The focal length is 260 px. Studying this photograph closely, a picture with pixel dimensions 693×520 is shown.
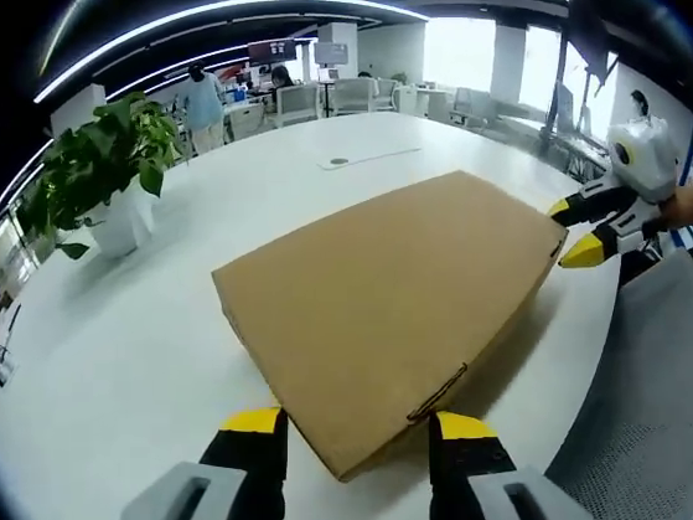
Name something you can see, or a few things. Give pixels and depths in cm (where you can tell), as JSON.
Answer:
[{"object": "grey mesh chair", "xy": [658, 401]}, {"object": "white table", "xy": [138, 340], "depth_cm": 23.3}, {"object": "closed brown cardboard shoe box", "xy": [387, 291], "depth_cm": 14.2}, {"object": "potted green plant", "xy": [108, 168]}]

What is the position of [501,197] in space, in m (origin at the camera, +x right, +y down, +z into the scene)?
(0.160, -0.070, 0.235)

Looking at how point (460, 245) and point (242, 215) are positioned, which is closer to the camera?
point (460, 245)

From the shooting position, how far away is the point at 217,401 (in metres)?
0.184

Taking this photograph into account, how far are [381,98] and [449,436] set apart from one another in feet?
13.242

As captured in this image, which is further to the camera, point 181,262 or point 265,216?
point 265,216

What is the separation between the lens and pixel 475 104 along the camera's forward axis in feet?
11.085

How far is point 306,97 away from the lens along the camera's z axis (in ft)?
7.628

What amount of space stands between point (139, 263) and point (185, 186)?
12.48 inches

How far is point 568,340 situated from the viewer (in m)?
0.199

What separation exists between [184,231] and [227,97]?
5598 mm

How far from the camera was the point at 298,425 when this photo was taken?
90 millimetres

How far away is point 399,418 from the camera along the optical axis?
90 mm

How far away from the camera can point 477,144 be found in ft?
2.410

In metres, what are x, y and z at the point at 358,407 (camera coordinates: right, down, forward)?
(0.005, 0.060, 0.095)

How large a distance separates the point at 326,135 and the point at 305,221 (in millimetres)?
529

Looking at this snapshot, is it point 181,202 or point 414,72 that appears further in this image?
point 414,72

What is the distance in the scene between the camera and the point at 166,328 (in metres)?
0.247
